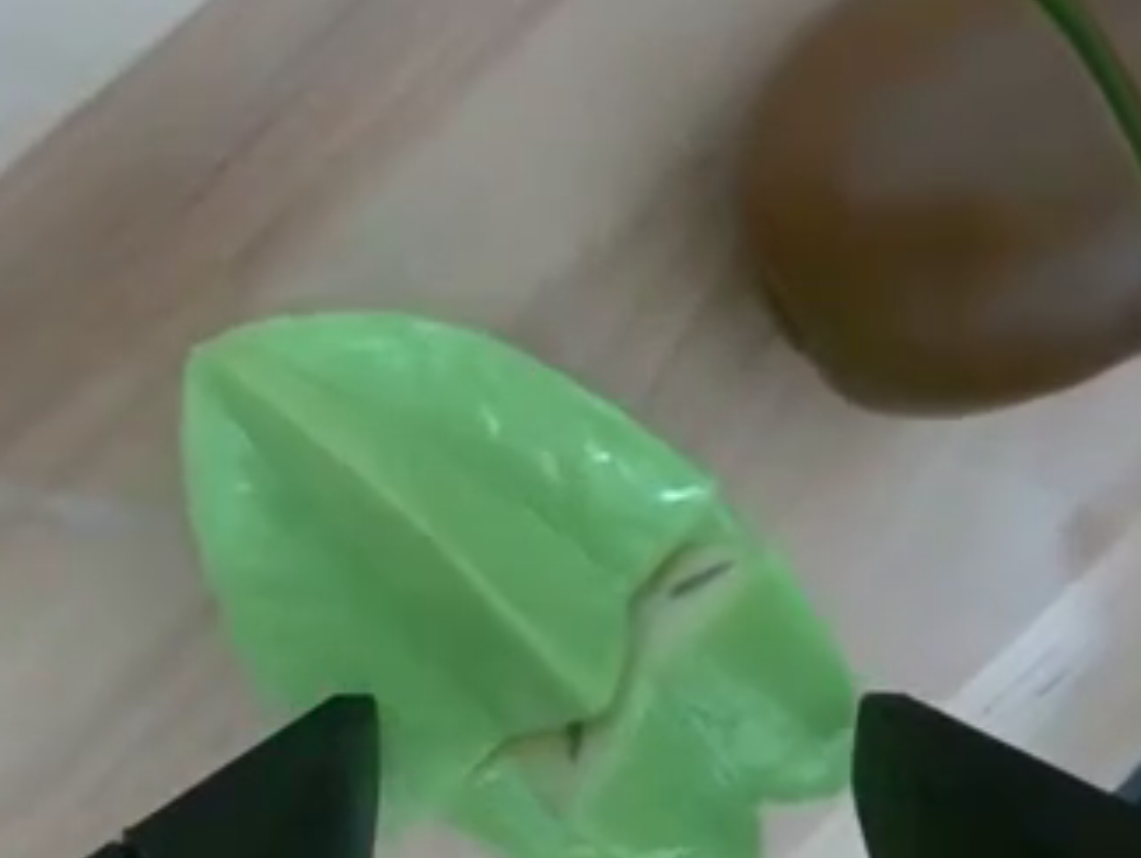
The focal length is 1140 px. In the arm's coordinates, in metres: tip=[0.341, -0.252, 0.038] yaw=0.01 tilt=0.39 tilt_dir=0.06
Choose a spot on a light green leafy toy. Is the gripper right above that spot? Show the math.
Light green leafy toy: pixel (512, 604)
Where the gripper would land: (606, 733)
Offset right in the picture ~ -0.008 m
Offset up in the picture ~ 0.014 m
Picture right, in the arm's axes = (cos(yaw), sin(yaw)) = (cos(0.01), sin(0.01)) = (1.000, 0.010)
Picture up, in the arm's axes = (-sin(yaw), cos(yaw)) = (-0.010, 1.000)
Move = offset right * picture right + offset up * picture up = -0.008 * (1.000, 0.010) + 0.014 * (-0.010, 1.000) = (-0.008, 0.014) m
New position = tip + move = (0.341, -0.252) + (-0.008, 0.014) = (0.333, -0.238) m
Length of the move = sqrt((-0.008)**2 + 0.014**2) = 0.016 m
Lined up (within 0.02 m)? 0.016 < 0.02, so yes
